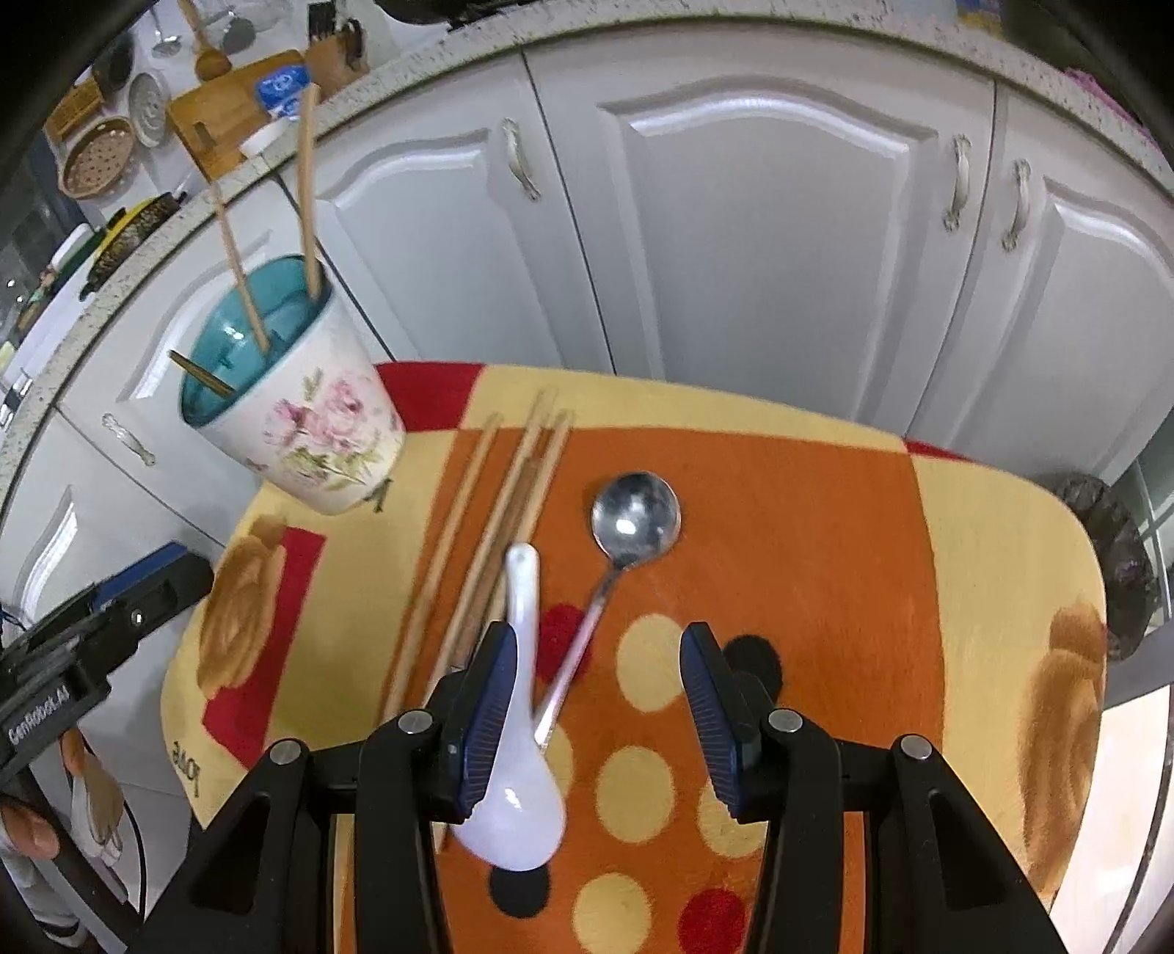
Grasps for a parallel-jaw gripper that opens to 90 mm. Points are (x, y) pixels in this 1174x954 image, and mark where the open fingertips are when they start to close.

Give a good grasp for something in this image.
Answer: [[572, 542], [702, 507]]

